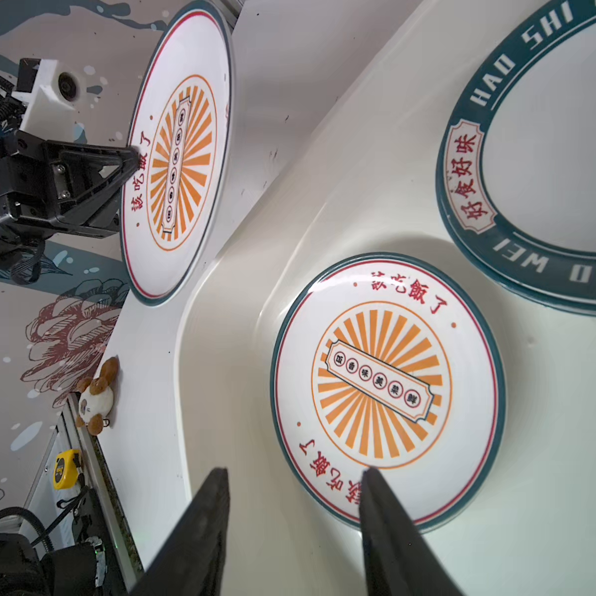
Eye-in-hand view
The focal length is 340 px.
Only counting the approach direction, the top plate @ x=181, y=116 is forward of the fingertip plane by 205 millimeters.
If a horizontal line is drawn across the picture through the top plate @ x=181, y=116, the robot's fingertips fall below it.
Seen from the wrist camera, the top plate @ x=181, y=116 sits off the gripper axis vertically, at 85 millimeters up.
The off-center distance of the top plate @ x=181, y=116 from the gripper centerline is 77 millimeters to the left.
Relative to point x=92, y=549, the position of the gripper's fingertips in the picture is higher.
